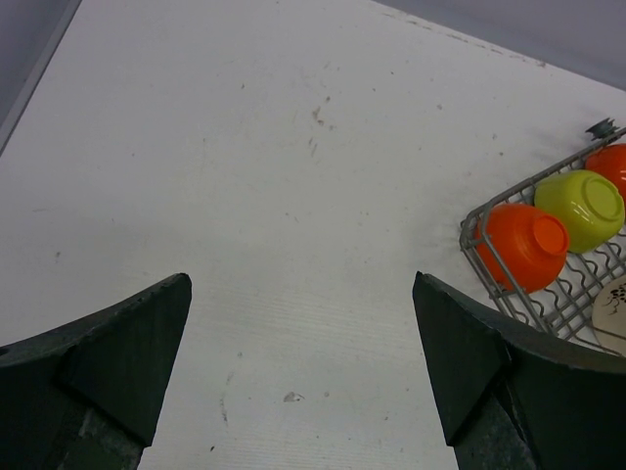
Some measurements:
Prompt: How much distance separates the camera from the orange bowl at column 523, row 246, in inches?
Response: 16.3

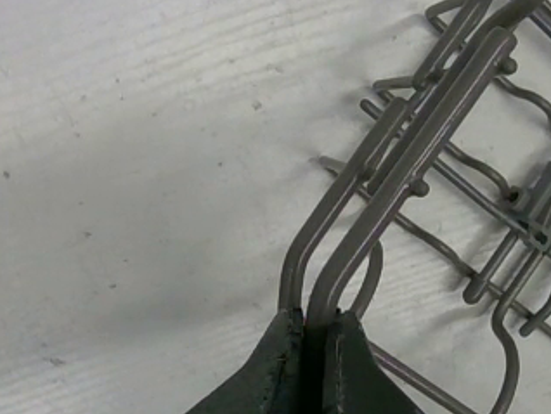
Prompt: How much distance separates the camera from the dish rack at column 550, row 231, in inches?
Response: 9.0

